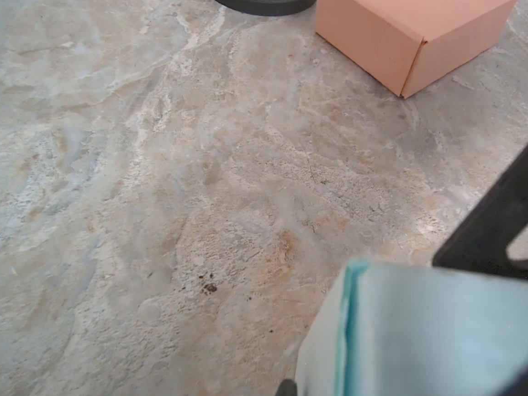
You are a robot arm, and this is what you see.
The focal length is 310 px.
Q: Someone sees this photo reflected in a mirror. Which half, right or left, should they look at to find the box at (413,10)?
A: left
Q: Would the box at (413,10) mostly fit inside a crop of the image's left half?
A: no
